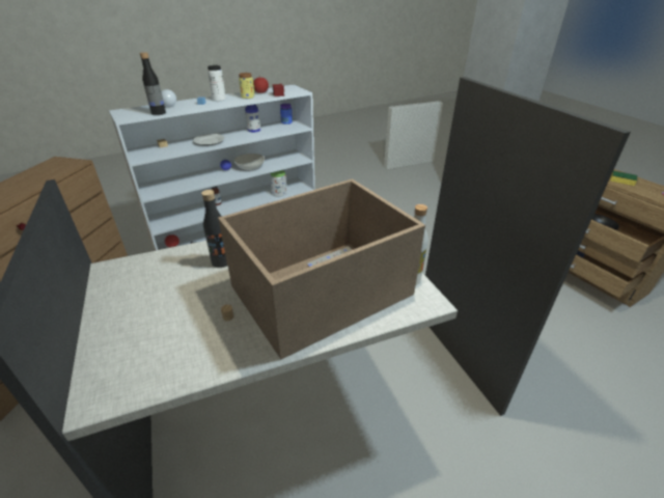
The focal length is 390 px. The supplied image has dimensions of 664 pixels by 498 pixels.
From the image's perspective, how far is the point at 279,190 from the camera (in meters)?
2.136

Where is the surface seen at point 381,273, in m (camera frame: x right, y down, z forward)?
(0.116, 0.058, 0.927)

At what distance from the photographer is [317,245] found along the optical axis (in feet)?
3.859

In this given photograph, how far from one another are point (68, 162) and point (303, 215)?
125.6 centimetres

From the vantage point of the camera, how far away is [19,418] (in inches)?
58.22

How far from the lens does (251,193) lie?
2195 millimetres

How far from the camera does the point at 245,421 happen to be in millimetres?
1469

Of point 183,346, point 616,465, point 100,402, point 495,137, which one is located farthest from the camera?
point 616,465

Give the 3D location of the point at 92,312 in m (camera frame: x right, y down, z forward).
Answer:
(-0.609, 0.162, 1.001)

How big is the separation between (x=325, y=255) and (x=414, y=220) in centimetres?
31.6

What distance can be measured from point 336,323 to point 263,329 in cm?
17.5

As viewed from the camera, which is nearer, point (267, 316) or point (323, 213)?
point (267, 316)

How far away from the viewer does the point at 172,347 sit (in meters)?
0.910

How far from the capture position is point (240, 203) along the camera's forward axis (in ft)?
6.882

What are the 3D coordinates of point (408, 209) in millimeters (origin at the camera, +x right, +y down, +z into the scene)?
(538, -282, 2777)

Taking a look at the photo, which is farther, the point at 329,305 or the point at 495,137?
the point at 495,137

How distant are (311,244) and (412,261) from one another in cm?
32.1

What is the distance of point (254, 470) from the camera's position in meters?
1.326

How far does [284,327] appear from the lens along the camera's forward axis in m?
0.832

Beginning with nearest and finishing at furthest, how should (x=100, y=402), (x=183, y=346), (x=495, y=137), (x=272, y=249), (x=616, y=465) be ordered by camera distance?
(x=100, y=402)
(x=183, y=346)
(x=272, y=249)
(x=495, y=137)
(x=616, y=465)

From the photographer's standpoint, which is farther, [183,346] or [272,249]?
[272,249]

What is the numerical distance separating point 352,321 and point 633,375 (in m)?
1.430

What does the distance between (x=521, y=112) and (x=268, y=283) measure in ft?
2.823
